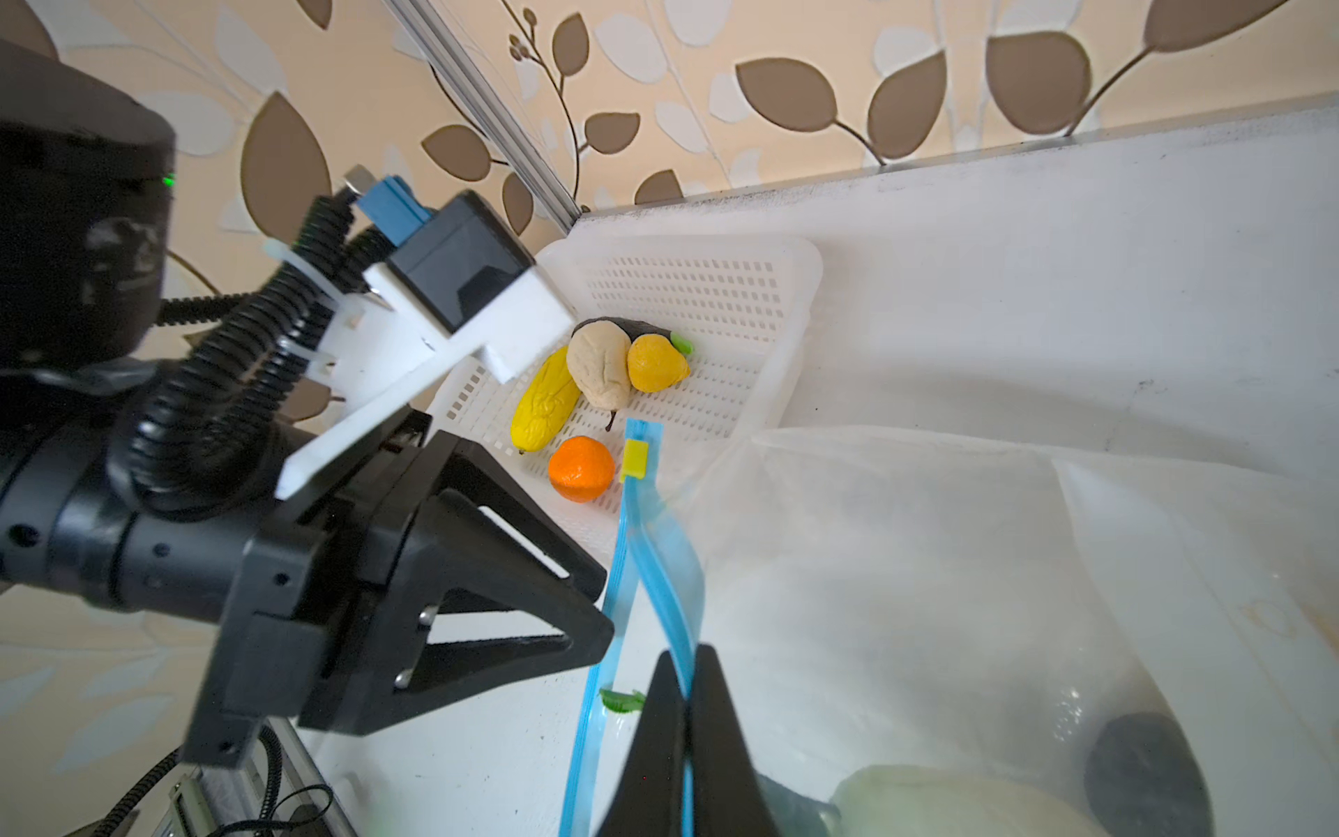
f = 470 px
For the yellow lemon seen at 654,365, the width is 2.0 inches.
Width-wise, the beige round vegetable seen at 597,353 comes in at 2.3 inches.
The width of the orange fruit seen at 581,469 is 2.2 inches.
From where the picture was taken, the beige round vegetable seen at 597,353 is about 17.7 inches away.
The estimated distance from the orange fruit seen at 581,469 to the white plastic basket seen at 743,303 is 7.8 inches.
